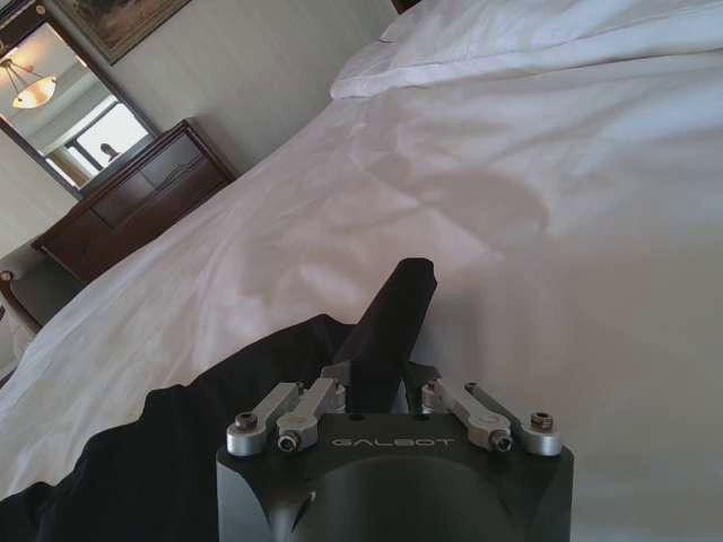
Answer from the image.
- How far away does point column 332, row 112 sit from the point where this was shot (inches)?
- 43.4 in.
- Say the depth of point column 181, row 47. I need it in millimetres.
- 2768 mm.
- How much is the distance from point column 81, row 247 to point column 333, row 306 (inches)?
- 109.0 in.
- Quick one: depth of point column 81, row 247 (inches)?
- 101.9 in.
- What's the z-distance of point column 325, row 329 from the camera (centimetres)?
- 30.3 cm.
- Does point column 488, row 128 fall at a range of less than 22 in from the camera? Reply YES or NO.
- YES.
